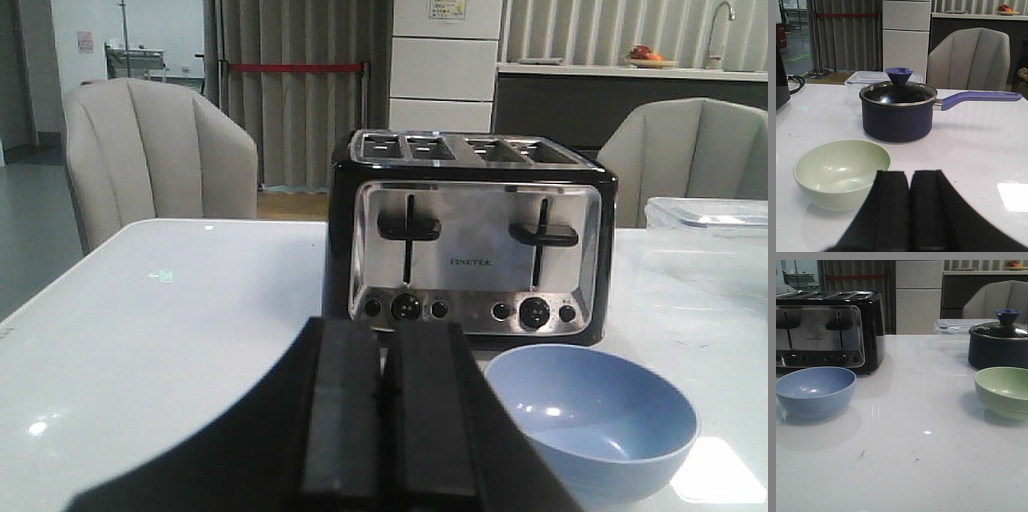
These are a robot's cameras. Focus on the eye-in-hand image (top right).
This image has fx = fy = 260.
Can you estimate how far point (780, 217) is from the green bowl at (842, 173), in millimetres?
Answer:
About 123 mm.
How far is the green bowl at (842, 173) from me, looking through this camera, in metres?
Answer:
About 0.454 m.
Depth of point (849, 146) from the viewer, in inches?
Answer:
About 17.6 in.
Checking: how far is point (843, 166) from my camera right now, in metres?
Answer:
About 0.461 m.
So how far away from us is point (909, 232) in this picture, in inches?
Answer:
About 3.1 in.
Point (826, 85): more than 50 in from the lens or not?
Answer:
No.
